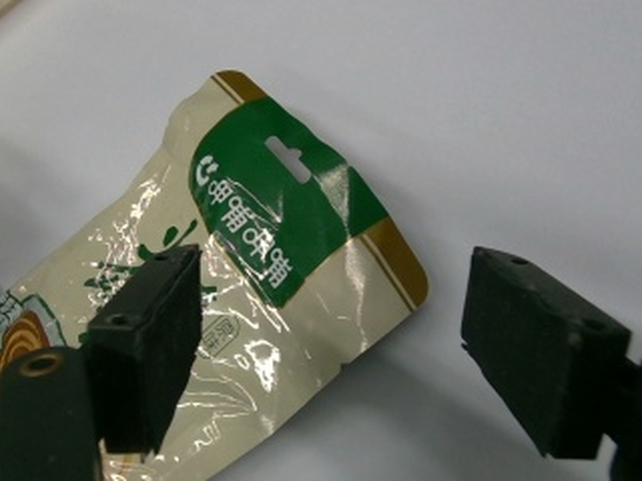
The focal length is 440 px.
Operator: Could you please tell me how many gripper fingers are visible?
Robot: Two gripper fingers are visible.
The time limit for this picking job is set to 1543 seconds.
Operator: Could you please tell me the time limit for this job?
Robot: 1543 seconds
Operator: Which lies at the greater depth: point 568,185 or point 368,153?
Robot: Point 368,153
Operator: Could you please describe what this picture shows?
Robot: A shiny beige and green packet with white lettering lies on a pale surface, with dark gripper jaws in the foreground.
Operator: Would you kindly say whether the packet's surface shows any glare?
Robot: Yes, bright shiny reflections.
